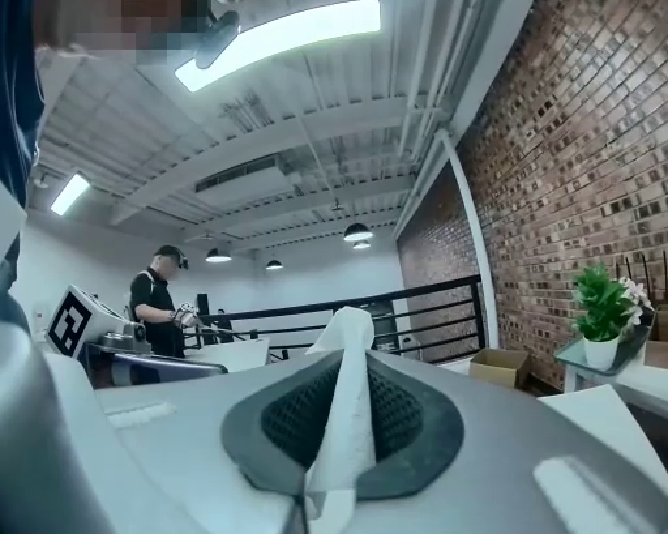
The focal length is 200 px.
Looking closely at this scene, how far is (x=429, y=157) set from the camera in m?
2.015

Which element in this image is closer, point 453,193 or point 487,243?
point 487,243

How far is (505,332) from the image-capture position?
1380 mm

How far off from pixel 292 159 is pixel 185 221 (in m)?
3.076

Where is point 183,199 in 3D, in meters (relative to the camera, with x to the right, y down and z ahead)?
(-2.667, -1.131, 2.886)

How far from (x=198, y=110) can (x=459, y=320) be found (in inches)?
131.41

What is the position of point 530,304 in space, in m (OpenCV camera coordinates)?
(1.449, 0.316, 1.048)

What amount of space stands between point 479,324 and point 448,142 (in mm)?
1831

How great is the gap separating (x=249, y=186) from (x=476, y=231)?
277.0 cm

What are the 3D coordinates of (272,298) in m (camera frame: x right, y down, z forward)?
(-1.884, 0.959, 5.853)

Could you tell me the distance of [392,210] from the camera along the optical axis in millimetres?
4923

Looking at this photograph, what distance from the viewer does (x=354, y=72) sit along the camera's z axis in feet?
4.241

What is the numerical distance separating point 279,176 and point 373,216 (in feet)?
10.275

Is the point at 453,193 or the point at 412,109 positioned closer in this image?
the point at 412,109

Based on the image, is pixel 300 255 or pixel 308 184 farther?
pixel 300 255

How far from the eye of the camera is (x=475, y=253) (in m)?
1.783

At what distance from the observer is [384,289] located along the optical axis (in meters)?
5.665

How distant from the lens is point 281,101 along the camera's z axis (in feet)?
5.116

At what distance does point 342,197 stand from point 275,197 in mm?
1301

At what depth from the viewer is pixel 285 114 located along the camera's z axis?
5.717ft

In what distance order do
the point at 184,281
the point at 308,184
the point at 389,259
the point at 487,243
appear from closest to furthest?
the point at 487,243
the point at 308,184
the point at 184,281
the point at 389,259

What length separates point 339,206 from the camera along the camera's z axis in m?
3.270

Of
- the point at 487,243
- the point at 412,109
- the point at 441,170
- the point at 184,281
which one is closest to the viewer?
the point at 412,109
